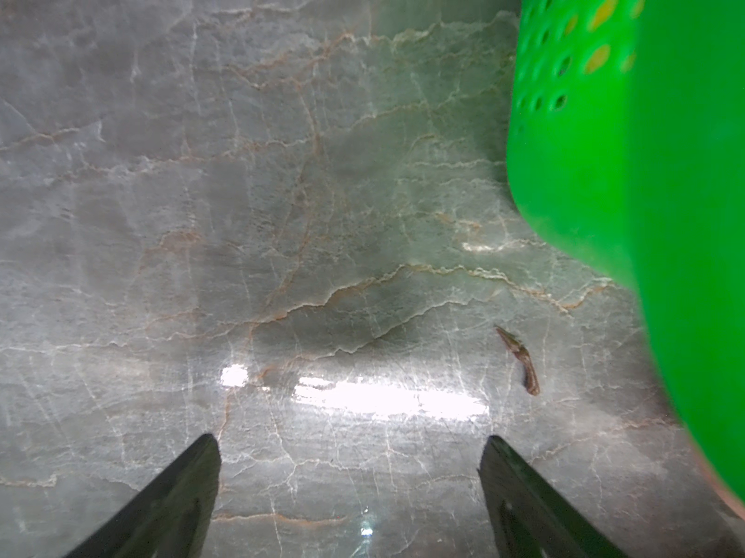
In the photo, the small brown stem scrap @ (513, 343) is found to the right of the gripper.
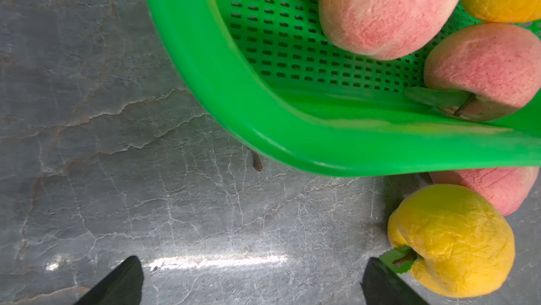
In the photo, the pink-red toy peach @ (503, 184) is found to the right of the gripper.
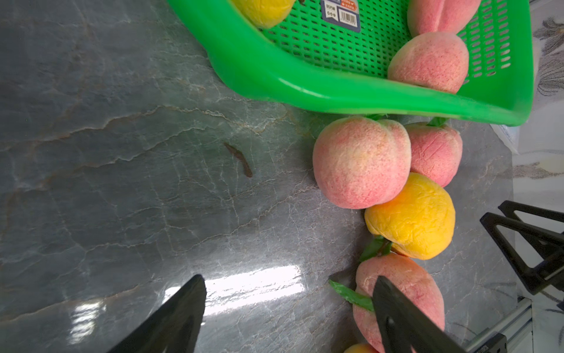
In the photo, the pink peach @ (361, 148) is found to the right of the gripper.
